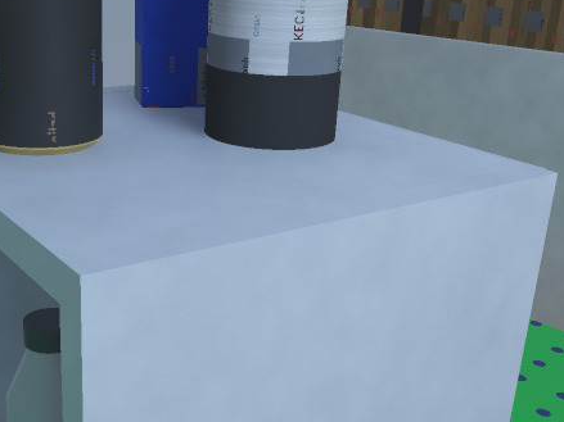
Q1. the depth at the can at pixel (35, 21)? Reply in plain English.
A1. In camera coordinates, the can at pixel (35, 21) has a depth of 37.0 cm.

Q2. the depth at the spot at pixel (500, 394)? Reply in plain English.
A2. In camera coordinates, the spot at pixel (500, 394) has a depth of 45.4 cm.

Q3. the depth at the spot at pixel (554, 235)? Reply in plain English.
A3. In camera coordinates, the spot at pixel (554, 235) has a depth of 99.8 cm.

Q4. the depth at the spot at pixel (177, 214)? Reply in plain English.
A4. In camera coordinates, the spot at pixel (177, 214) has a depth of 32.5 cm.

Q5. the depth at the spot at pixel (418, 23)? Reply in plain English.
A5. In camera coordinates, the spot at pixel (418, 23) has a depth of 268.5 cm.

